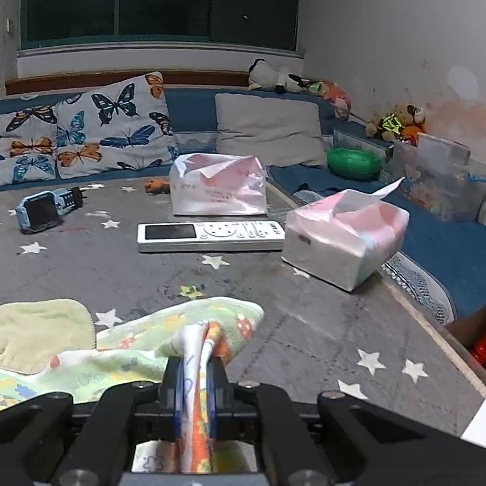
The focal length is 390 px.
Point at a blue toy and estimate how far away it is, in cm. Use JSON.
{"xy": [43, 213], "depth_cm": 43.4}
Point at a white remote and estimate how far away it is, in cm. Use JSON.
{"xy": [210, 234], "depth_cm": 40.4}
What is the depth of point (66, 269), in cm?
36.4
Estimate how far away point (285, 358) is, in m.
0.27
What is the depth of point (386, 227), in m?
0.35
